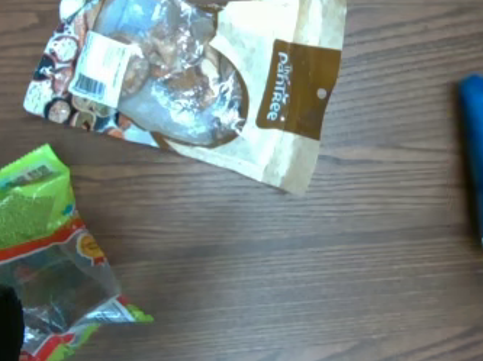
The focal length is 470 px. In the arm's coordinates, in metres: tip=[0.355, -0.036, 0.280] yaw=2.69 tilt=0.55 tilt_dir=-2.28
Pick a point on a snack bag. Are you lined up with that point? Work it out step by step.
Snack bag: at (200, 81)
Where the gripper would land: (205, 214)
Offset right in the picture ≈ -0.007 m
Offset up in the picture ≈ 0.101 m
Picture right, in the arm's axes = (cos(yaw), sin(yaw)) = (cos(2.69), sin(2.69)) = (-0.900, 0.436)
Picture up, in the arm's axes = (-sin(yaw), cos(yaw)) = (-0.436, -0.900)
Move = offset right × picture right + offset up × picture up = -0.007 × (-0.900, 0.436) + 0.101 × (-0.436, -0.900) = (-0.038, -0.094) m
Target = tip + move = (0.355, -0.036) + (-0.038, -0.094) = (0.317, -0.130) m
Length of the move = √((-0.038)² + (-0.094)²) = 0.101 m
Lined up (within 0.02 m)? 0.101 ≥ 0.02, so no
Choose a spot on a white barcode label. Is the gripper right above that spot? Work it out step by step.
White barcode label: at (95, 86)
Where the gripper would land: (205, 214)
Offset right in the picture ≈ -0.084 m
Offset up in the picture ≈ 0.095 m
Picture right, in the arm's axes = (cos(yaw), sin(yaw)) = (cos(2.69), sin(2.69)) = (-0.900, 0.436)
Picture up, in the arm's axes = (-sin(yaw), cos(yaw)) = (-0.436, -0.900)
Move = offset right × picture right + offset up × picture up = -0.084 × (-0.900, 0.436) + 0.095 × (-0.436, -0.900) = (0.034, -0.122) m
Target = tip + move = (0.355, -0.036) + (0.034, -0.122) = (0.389, -0.158) m
Length of the move = √(0.034² + (-0.122)²) = 0.127 m
Lined up (within 0.02 m)? 0.127 ≥ 0.02, so no
